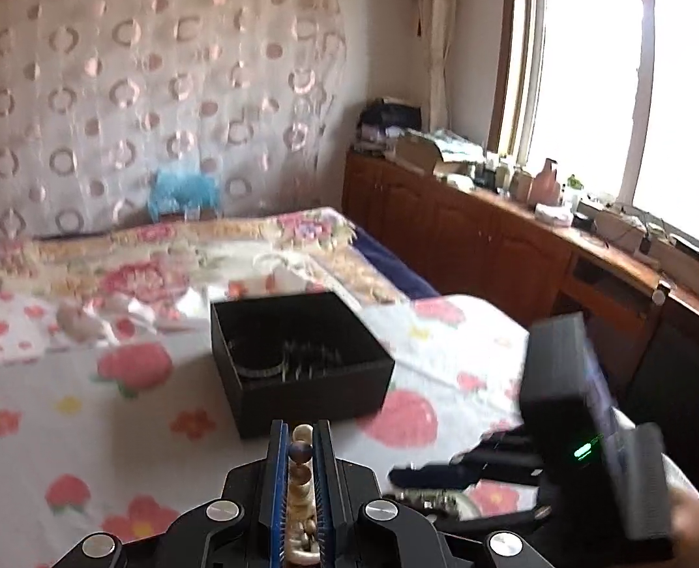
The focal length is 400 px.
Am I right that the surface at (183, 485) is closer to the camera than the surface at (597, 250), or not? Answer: Yep.
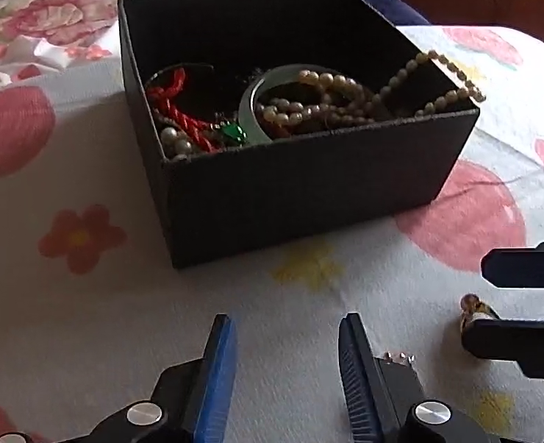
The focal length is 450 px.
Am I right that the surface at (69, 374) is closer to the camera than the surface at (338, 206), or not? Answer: Yep.
